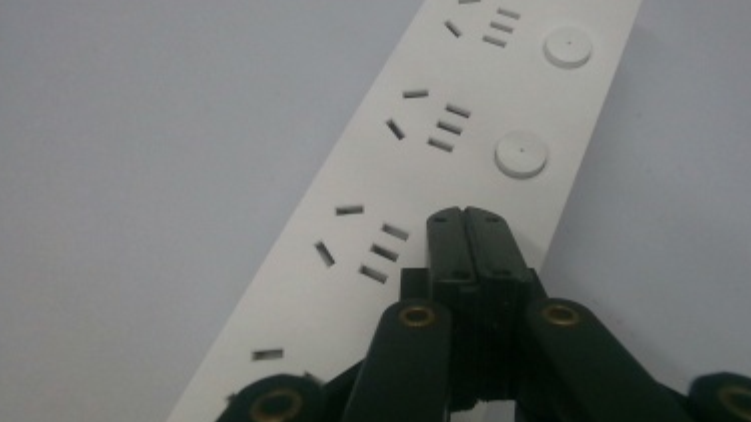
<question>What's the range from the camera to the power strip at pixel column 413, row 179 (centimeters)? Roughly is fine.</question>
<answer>12 centimeters</answer>
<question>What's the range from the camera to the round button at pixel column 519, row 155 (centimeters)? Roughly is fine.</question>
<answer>12 centimeters</answer>
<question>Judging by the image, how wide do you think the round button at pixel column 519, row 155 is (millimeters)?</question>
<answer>14 millimeters</answer>
